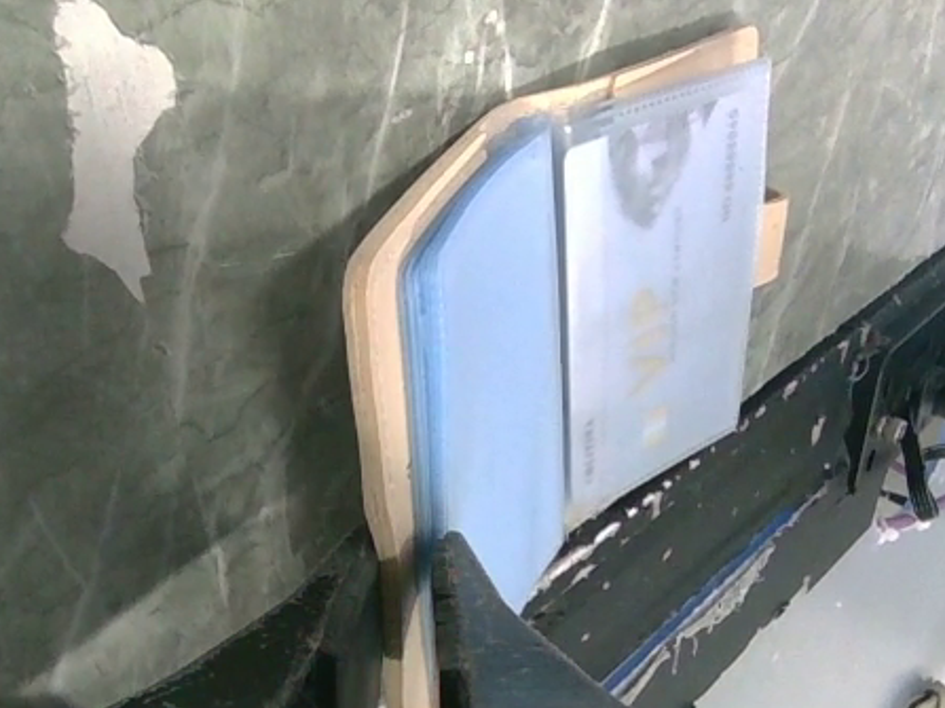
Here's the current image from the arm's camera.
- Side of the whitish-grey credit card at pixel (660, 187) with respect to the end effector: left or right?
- Relative to the gripper, the whitish-grey credit card at pixel (660, 187) is on the right.
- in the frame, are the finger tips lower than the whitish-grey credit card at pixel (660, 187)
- Yes.
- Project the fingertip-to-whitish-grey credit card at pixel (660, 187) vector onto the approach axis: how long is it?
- Along the gripper's pointing direction, the whitish-grey credit card at pixel (660, 187) lies ahead of the fingertips by 0.08 m.
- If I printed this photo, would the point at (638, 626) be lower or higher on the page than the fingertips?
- In the photo, the point at (638, 626) appears lower than the fingertips.
